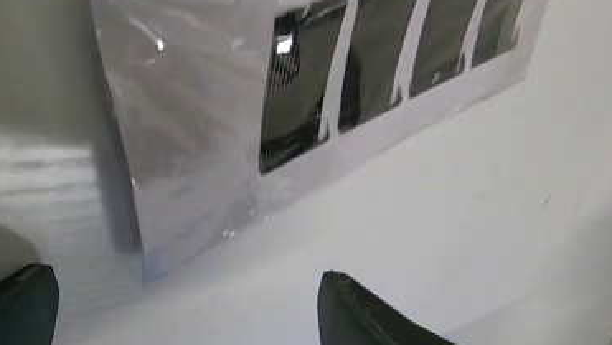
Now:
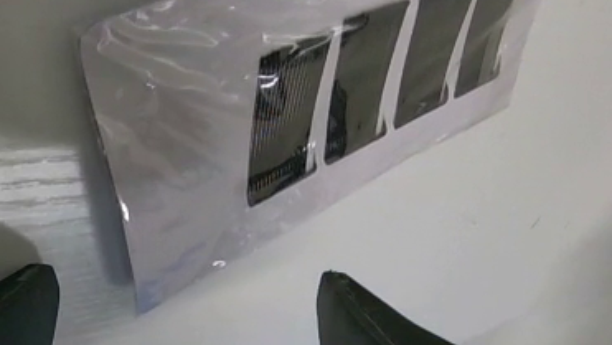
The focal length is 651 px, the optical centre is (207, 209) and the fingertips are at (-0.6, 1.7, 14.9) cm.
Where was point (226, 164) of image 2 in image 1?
[239, 128]
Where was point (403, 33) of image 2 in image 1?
out of view
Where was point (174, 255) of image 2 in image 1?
[183, 222]
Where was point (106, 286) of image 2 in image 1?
[113, 254]
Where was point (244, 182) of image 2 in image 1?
[256, 148]
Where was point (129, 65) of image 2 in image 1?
[141, 19]
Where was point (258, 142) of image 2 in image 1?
[271, 107]
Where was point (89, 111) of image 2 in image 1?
[99, 70]
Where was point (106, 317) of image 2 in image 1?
[113, 287]
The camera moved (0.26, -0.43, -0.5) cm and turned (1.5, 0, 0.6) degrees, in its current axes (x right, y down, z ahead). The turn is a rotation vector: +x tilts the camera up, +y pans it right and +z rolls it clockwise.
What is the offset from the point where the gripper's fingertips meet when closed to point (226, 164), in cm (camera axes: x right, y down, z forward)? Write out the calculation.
In image 1: (239, 128)
Lens distortion: small
Corrected for the turn = (239, 128) rotated by (-1.5, 0, -0.6) degrees = (238, 145)
Disparity in y = 145 - 164 = -19 px
Pixels from centre = 145 - 209 = -64 px
Depth = (focal length * move down - pixels from centre * move ahead) / disparity = (651 * (-0.43) - (-64) * (-0.5)) / (-19) = (-279.93 - 32) / (-19) = -311.93 / (-19) = 16.4 cm
Right of the camera = (x - centre x) * depth / focal length = (226 - 207) * 16.4 / 651 = 0.5 cm
Down from the camera = (y - centre y) * depth / focal length = (164 - 209) * 16.4 / 651 = -1.1 cm
Offset = (right, down, depth) - fingertips = (0.5, -1.1, 16.4) - (-0.6, 1.7, 14.9) = (1.1, -2.8, 1.5) cm
Between the fingers? no
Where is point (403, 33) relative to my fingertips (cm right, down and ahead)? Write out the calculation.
In image 1: out of view, so can't triangulate
Depth: about 18.4 cm
Right of the camera = (x - centre x) * depth / focal length = (403 - 207) * 18.4 / 651 = 5.5 cm
Down from the camera = (y - centre y) * depth / focal length = (33 - 209) * 18.4 / 651 = -5.0 cm
Offset = (right, down, depth) - fingertips = (5.5, -5.0, 18.4) - (-0.6, 1.7, 14.9) = (6.1, -6.7, 3.5) cm
Between the fingers? no
